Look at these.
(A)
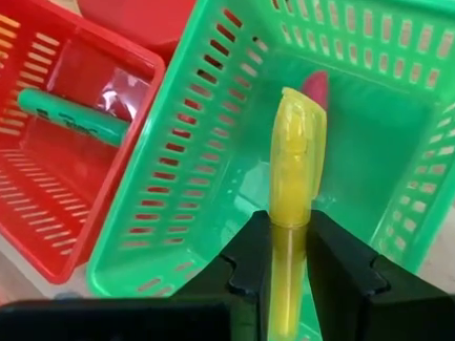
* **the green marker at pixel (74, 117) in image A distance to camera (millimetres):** 218
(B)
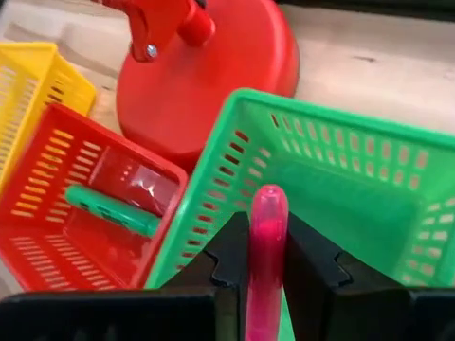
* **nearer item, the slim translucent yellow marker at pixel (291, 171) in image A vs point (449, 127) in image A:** slim translucent yellow marker at pixel (291, 171) in image A
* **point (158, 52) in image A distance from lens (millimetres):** 187
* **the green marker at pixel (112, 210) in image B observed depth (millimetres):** 228
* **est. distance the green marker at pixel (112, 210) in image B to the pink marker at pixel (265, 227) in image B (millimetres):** 169
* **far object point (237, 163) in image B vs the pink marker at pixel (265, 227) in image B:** point (237, 163) in image B
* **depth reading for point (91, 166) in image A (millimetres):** 231
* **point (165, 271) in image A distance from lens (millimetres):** 169
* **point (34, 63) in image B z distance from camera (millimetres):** 305
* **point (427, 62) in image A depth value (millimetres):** 121
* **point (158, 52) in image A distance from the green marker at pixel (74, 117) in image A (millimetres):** 72
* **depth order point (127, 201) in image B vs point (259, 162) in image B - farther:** point (127, 201) in image B
